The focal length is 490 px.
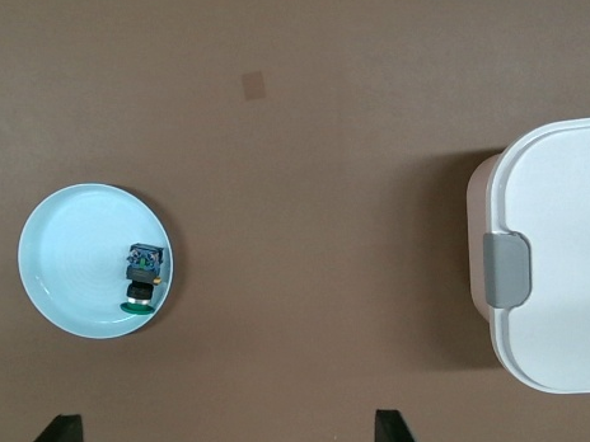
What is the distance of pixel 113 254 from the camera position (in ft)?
1.88

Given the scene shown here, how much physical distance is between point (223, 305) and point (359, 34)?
0.35 meters

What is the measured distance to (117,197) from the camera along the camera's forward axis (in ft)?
1.85

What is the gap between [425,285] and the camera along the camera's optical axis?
0.58 metres

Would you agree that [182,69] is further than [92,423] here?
No

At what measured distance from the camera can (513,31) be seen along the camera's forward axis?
0.56 meters

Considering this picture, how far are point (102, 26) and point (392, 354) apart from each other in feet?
1.67

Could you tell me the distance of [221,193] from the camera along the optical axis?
22.46 inches

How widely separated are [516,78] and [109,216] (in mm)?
486

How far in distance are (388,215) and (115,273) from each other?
0.33 metres

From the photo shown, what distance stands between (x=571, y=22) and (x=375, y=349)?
0.42 metres

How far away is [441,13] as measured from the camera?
55.2cm

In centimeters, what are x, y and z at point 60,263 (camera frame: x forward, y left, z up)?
(57.3, 28.3, -5.1)

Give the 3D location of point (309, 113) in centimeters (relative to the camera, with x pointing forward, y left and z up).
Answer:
(56.2, -1.6, 12.1)

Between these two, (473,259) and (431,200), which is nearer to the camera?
(473,259)

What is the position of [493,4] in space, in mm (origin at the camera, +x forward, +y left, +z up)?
(552, -215, 235)

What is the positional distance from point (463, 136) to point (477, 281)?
0.547 feet

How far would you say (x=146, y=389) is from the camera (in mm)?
595

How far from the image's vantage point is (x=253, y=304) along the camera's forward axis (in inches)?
23.04

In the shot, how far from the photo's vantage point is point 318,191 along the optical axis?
22.51 inches
